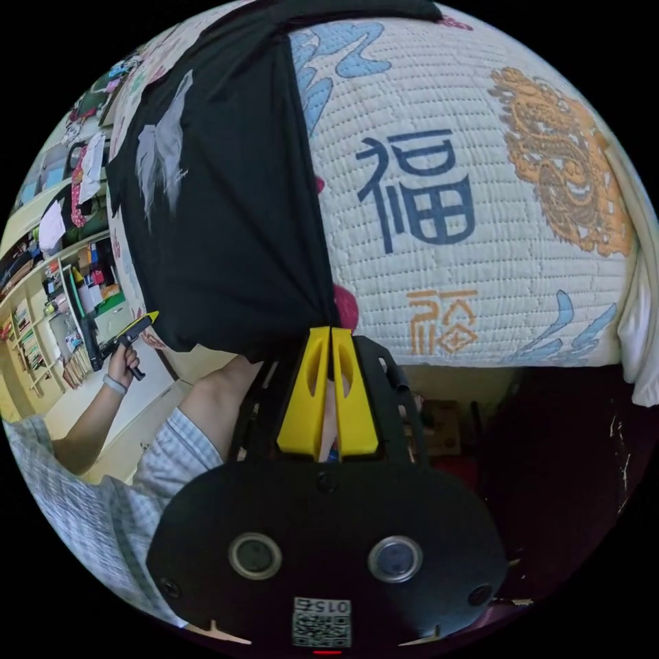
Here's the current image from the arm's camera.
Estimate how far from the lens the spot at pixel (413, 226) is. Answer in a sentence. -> Looking through the camera, the spot at pixel (413, 226) is about 10.9 cm away.
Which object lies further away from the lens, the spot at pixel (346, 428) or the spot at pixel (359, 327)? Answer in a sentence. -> Of the pair the spot at pixel (346, 428) and the spot at pixel (359, 327), the one farther out is the spot at pixel (359, 327).
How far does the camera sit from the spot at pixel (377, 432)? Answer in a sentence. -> From the lens, the spot at pixel (377, 432) is about 6.4 cm away.
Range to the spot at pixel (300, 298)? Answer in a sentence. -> The distance between the camera and the spot at pixel (300, 298) comes out to 17.3 cm.
